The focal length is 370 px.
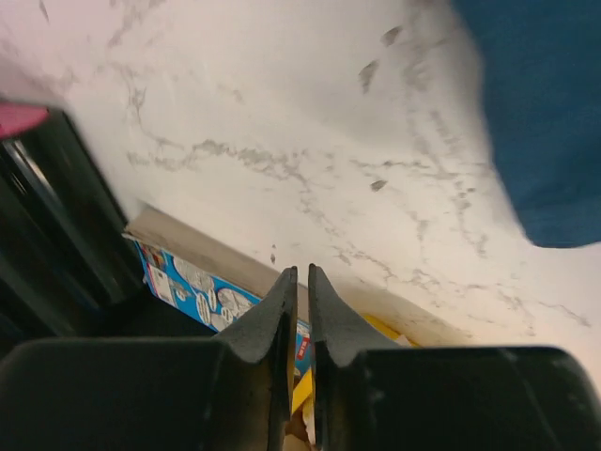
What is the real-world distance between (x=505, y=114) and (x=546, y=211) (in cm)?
5.0

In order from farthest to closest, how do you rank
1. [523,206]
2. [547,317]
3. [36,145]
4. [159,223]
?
[159,223]
[36,145]
[547,317]
[523,206]

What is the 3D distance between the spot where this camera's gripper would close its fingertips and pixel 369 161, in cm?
8.6

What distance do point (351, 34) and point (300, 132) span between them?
6.3 cm

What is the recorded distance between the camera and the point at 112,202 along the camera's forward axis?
1.188 feet

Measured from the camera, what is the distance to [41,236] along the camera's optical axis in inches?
12.03

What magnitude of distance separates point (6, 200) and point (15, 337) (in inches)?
4.60

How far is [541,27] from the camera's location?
13.2 cm

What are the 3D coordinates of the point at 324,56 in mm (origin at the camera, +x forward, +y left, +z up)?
(178, -9, 83)

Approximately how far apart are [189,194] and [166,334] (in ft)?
0.622

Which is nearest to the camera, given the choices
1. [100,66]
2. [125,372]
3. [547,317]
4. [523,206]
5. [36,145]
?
[125,372]

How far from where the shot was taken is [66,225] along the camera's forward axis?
0.323 m

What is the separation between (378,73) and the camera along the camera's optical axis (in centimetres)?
17.1

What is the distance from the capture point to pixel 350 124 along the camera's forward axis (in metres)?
0.195

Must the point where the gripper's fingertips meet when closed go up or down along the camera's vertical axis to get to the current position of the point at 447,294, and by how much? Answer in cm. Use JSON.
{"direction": "down", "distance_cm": 2.6}

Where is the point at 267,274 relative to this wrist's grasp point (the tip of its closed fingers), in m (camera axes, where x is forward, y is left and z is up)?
(0.165, 0.031, -0.022)

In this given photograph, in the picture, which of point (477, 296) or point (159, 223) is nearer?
point (477, 296)

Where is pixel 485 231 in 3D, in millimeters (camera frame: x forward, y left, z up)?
(199, -98, -3)

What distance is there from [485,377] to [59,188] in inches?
14.09

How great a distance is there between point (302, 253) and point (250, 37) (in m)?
0.154

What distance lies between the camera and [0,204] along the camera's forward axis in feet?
0.889

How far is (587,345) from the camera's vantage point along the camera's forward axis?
217mm

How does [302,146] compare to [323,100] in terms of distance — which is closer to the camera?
[323,100]

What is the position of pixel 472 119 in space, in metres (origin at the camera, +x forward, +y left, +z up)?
(0.165, -0.076, 0.048)

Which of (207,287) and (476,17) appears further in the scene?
(207,287)

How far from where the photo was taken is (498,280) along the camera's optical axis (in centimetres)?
21.6

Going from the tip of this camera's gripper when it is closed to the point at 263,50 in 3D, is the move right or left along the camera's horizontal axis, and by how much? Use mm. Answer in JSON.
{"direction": "left", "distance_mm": 20}
